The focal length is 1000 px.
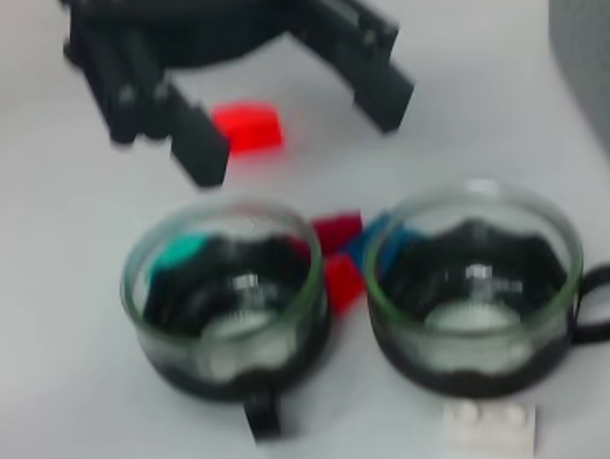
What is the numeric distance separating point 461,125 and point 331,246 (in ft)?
0.329

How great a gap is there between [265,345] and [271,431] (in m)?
0.032

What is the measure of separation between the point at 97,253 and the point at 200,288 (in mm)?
76

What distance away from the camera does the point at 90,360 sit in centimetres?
41.8

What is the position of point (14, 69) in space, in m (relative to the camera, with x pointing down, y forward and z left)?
(-0.091, 0.586, 0.167)

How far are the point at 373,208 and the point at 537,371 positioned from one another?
0.126 metres

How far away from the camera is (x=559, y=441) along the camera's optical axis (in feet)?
1.155

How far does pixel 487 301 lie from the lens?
15.62 inches

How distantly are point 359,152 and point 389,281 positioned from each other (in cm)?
11.0

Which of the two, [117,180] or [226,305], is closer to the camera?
[226,305]

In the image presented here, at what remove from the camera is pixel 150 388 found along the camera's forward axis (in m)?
0.402

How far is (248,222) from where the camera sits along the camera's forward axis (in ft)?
1.329

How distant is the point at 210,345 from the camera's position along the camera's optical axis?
34.9 centimetres

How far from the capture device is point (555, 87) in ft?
1.595

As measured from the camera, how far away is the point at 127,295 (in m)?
0.377

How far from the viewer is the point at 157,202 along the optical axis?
48.2 centimetres

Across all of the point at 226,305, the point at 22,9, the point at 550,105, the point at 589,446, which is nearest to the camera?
the point at 589,446

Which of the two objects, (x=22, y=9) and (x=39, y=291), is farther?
(x=22, y=9)

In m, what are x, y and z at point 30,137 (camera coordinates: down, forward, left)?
(-0.049, 0.537, 0.145)

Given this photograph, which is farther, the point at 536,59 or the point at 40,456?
the point at 536,59

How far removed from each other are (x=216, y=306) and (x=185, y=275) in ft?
0.066

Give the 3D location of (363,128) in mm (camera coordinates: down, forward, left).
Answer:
(-48, 492, -28)

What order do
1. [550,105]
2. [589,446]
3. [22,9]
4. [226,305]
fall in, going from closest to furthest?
[589,446], [226,305], [550,105], [22,9]
